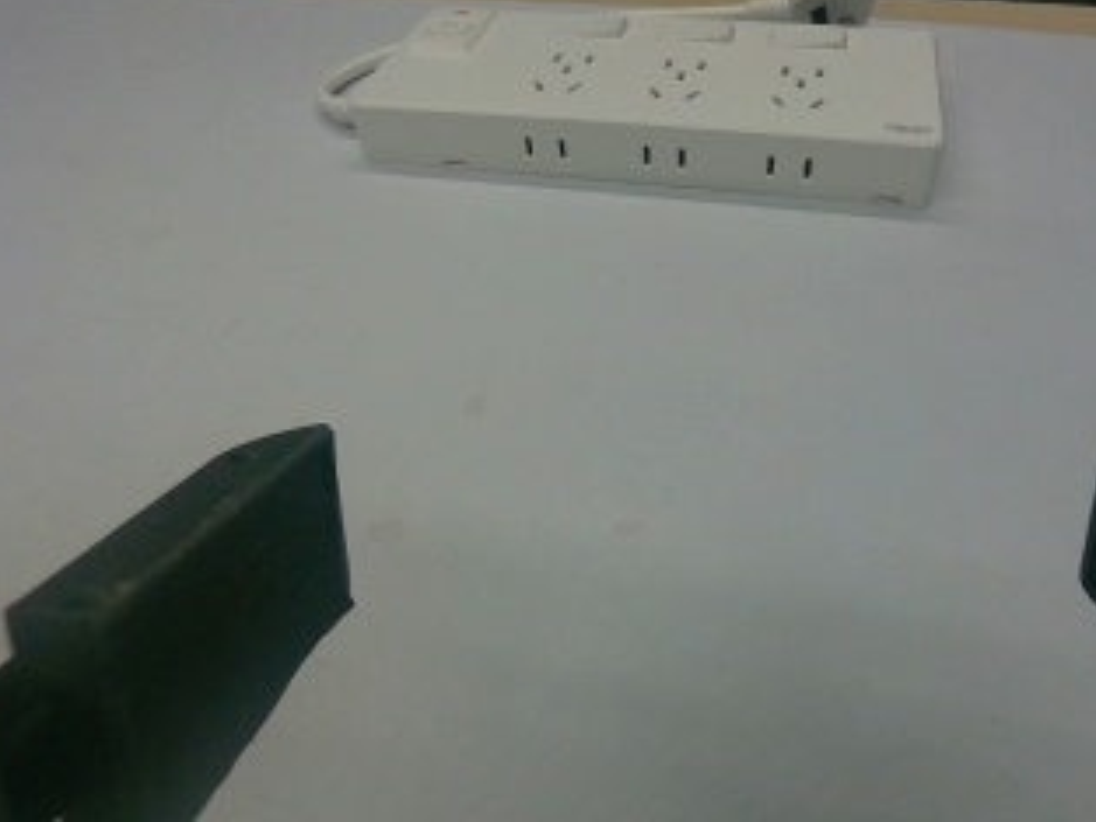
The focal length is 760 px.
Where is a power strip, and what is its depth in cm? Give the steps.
Position in the image: (737, 106)
Opposite edges: (359, 88), (939, 118)
Size in pixels = sqrt((939 - 359)**2 + (118 - 88)**2) = 581 px
Physical size ~ 21.1 cm
Depth = focal length * physical size / size in pixels = 760 * 21.1 / 581 = 27.6 cm
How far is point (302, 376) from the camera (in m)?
0.22
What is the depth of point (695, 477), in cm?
19.0
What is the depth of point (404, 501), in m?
0.19
